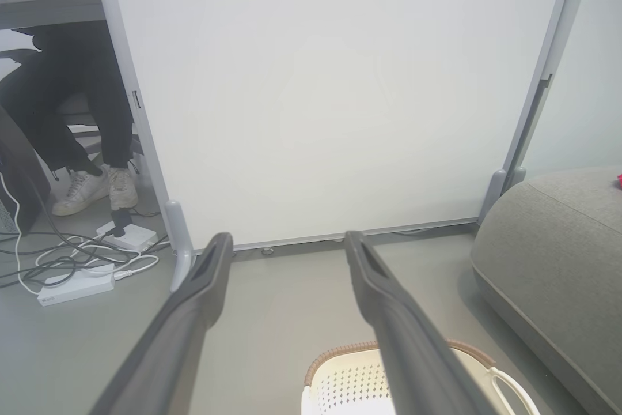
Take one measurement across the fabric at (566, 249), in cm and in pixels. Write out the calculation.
Actual span ≈ 39.9 cm
Opposite edges: (566, 172), (566, 388)
Span in pixels = 388 − 172 = 216 px
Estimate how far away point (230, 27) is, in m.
0.55
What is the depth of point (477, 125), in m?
0.75
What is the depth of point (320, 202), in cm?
80.0
